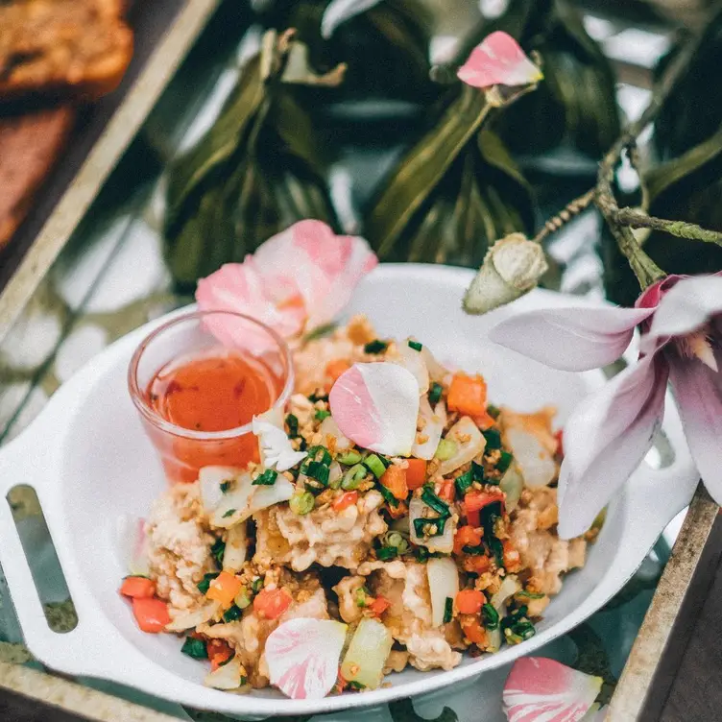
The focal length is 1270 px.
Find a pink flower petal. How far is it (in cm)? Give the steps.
Position in the image: (608, 441)
Edges: (560, 535), (658, 354)
Apparent size = √((658 - 560)² + (535 - 354)²) = 206 px
Real size ≈ 5.5 cm
Depth = focal length × real size / apparent size = 1270 × 5.5 / 206 = 33.9 cm
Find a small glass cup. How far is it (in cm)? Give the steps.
Position in the image: (185, 349)
Edges: (168, 478), (233, 313)
Apparent size = √((233 - 168)² + (478 - 313)²) = 177 px
Real size ≈ 6.0 cm
Depth = focal length × real size / apparent size = 1270 × 6.0 / 177 = 43.1 cm
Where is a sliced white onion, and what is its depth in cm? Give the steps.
Position in the image: (367, 654)
Edges: (359, 683), (376, 620)
Apparent size = √((376 - 359)² + (683 - 620)²) = 65 px
Real size ≈ 1.9 cm
Depth = focal length × real size / apparent size = 1270 × 1.9 / 65 = 37.1 cm
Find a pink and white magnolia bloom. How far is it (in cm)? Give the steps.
Position in the image: (288, 281)
Edges: (200, 308), (371, 251)
Apparent size = √((371 - 200)² + (308 - 251)²) = 180 px
Real size ≈ 6.3 cm
Depth = focal length × real size / apparent size = 1270 × 6.3 / 180 = 44.5 cm
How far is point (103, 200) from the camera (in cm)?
47.4
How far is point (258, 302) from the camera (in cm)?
44.8
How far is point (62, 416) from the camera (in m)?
0.408
